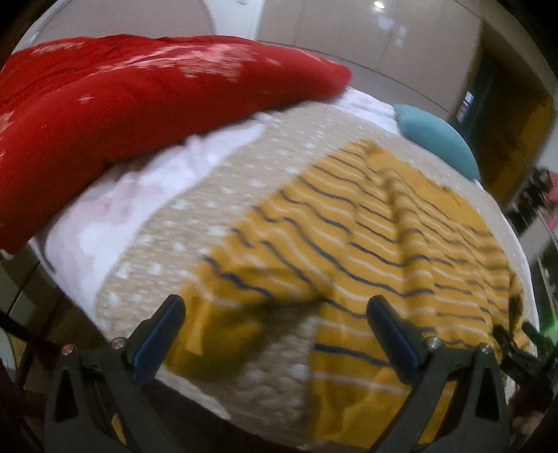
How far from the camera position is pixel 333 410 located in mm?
110

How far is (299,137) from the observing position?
14.54 inches

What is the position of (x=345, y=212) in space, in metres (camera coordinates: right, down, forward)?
(0.076, -0.024, 0.226)

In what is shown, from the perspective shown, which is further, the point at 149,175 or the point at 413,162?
the point at 413,162

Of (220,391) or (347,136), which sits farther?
(347,136)

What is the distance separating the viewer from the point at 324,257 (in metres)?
0.185

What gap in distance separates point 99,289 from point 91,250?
0.046 meters

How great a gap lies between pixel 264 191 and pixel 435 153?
770 millimetres

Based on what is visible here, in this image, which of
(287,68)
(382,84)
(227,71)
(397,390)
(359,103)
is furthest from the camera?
(382,84)

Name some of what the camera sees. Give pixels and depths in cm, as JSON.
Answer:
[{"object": "long red padded quilt", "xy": [132, 104], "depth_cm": 19.3}]

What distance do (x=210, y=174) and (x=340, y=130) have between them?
35.9 centimetres

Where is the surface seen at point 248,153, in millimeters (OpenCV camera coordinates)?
(-40, -121, 306)

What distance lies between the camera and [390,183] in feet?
0.999

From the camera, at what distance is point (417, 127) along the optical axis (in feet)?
1.999

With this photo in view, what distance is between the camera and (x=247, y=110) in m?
0.378

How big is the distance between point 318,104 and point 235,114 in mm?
326

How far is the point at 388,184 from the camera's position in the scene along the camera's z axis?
0.306 meters

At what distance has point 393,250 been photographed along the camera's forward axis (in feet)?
0.749
